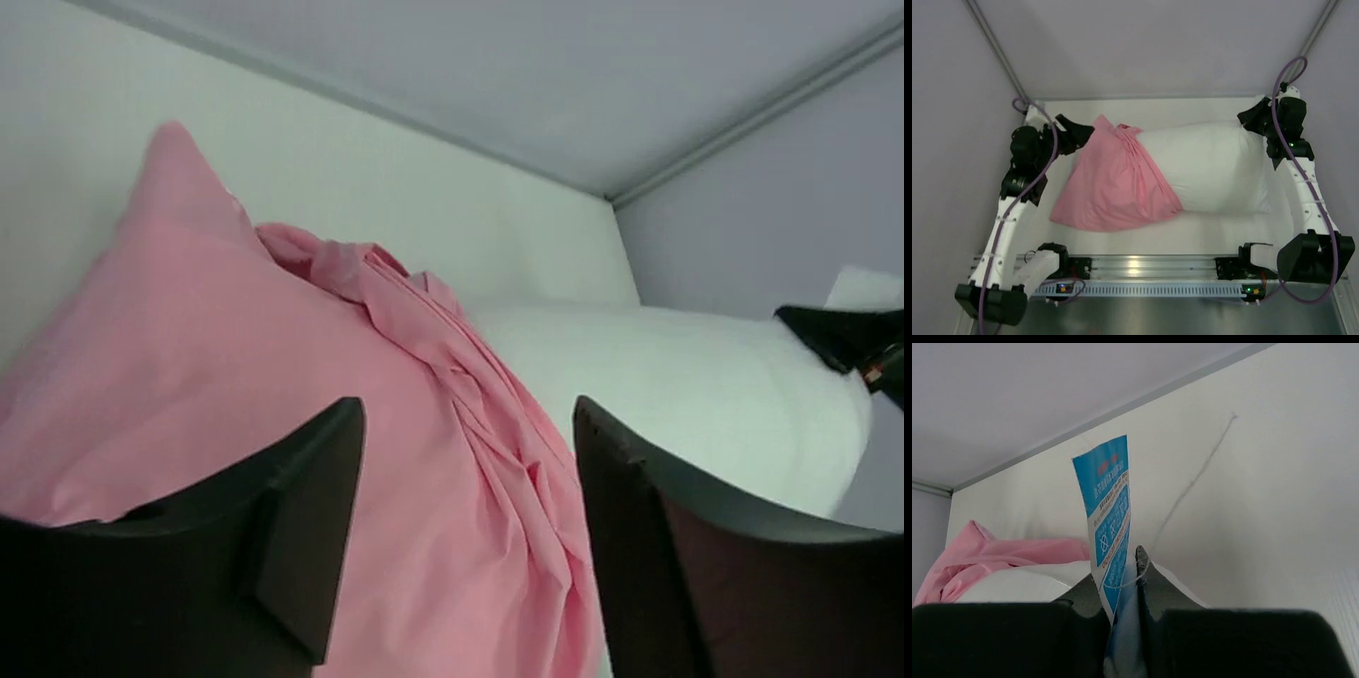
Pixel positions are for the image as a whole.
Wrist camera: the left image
Q1. Fingertip proximity: the pink pillowcase located at <213, 353> or the pillow located at <680, 382>?
A1. the pink pillowcase

